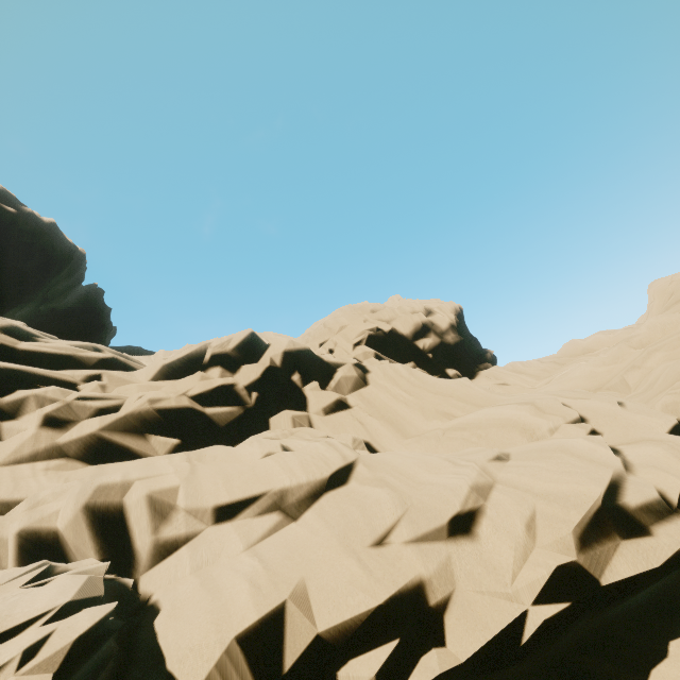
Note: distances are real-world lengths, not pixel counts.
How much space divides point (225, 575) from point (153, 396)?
751cm

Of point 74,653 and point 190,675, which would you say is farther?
point 190,675

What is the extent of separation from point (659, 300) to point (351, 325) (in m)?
22.1

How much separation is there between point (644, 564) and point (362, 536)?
430 cm

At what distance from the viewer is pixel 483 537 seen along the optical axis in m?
5.70

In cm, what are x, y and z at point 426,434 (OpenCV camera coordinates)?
(278, 302, 1091)

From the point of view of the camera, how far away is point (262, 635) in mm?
4562

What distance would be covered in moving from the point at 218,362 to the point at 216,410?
2.42 meters

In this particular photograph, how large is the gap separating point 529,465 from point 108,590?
7.78 metres

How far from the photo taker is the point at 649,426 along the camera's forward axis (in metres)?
8.16

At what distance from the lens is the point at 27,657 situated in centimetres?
317

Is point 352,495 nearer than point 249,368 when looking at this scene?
Yes

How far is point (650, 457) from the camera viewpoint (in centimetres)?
678

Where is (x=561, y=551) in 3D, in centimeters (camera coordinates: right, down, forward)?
(347, 332, 533)

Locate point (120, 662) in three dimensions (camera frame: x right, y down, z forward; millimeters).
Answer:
(-3257, 4787, 5047)

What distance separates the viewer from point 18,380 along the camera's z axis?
1094cm

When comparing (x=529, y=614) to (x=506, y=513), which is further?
(x=506, y=513)

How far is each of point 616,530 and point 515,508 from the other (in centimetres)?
144

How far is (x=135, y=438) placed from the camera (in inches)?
410

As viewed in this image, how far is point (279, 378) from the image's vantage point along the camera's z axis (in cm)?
1395

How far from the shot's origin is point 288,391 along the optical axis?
13.6m

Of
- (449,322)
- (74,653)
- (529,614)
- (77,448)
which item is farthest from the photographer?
(449,322)

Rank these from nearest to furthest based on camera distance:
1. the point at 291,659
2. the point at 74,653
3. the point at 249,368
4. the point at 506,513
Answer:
1. the point at 74,653
2. the point at 291,659
3. the point at 506,513
4. the point at 249,368
